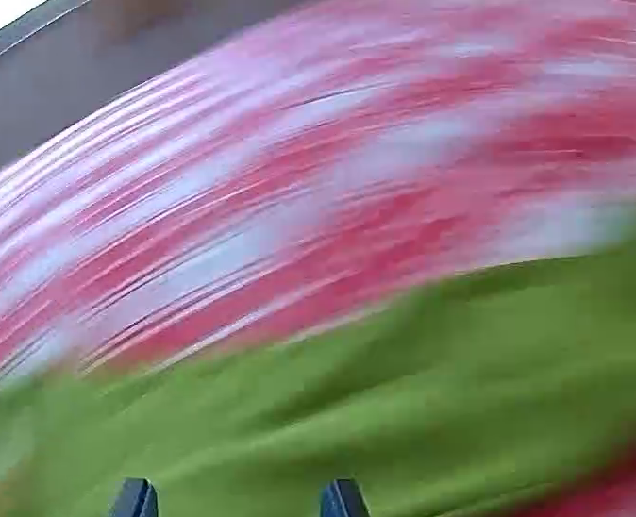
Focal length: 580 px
Seen from the camera, of the spot at (x=322, y=8) and the spot at (x=276, y=127) the further one is the spot at (x=322, y=8).
Of the spot at (x=81, y=41) and the spot at (x=565, y=184), the one in front from the camera's view is the spot at (x=565, y=184).
Seen from the camera, of the spot at (x=239, y=491) and the spot at (x=476, y=278) the further one is the spot at (x=476, y=278).
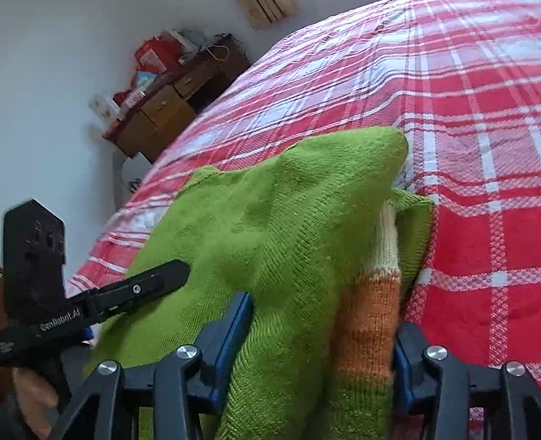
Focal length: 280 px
Seen from the camera, of the spot at (x=128, y=291) and the spot at (x=88, y=91) the further one is the spot at (x=88, y=91).
Of the spot at (x=459, y=24) and the spot at (x=264, y=422), the one in front from the camera's view is the spot at (x=264, y=422).
Seen from the camera, of the spot at (x=314, y=192) and the spot at (x=82, y=156) the further one is the spot at (x=82, y=156).
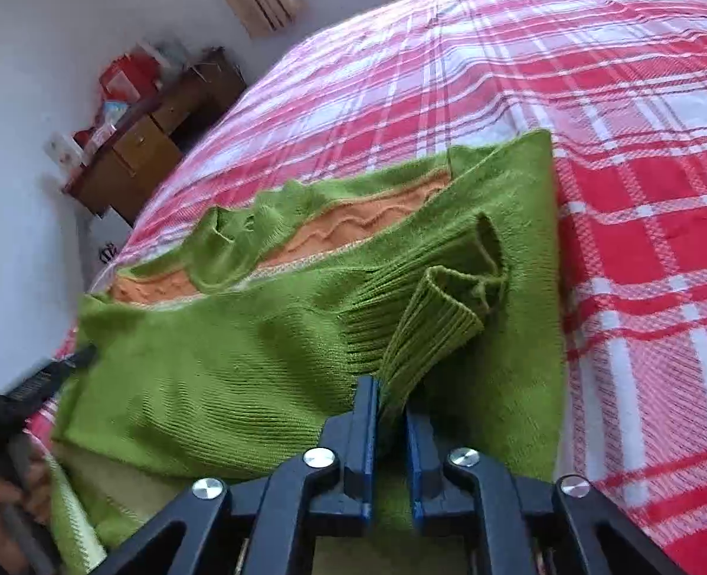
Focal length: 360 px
Seen from the camera, of the spot at (x=92, y=138) and the spot at (x=123, y=402) the further one is the spot at (x=92, y=138).
Of the spot at (x=439, y=507) and the spot at (x=242, y=168), the one in front from the camera's view is the spot at (x=439, y=507).
Seen from the camera, of the spot at (x=79, y=381) and the spot at (x=659, y=231) the further one is the spot at (x=79, y=381).
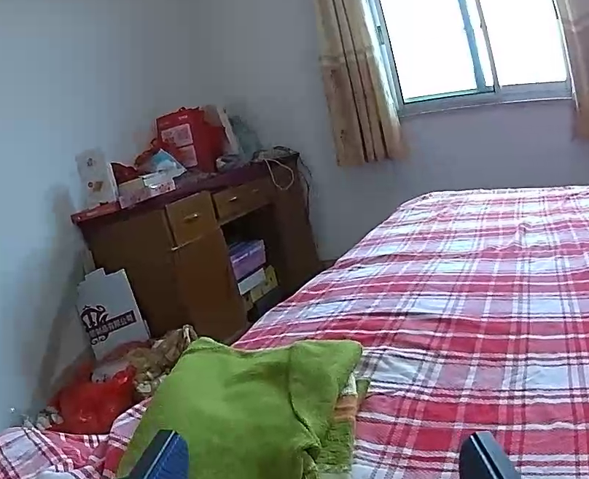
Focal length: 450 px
Seen from the camera, of the spot at (x=104, y=76) and the spot at (x=385, y=450) the further one is the spot at (x=104, y=76).
Of the spot at (x=219, y=376) and the spot at (x=563, y=61), the one in front from the camera's view is the spot at (x=219, y=376).
Seen from the camera, of the spot at (x=509, y=267) and the spot at (x=14, y=344) the further one is the spot at (x=14, y=344).
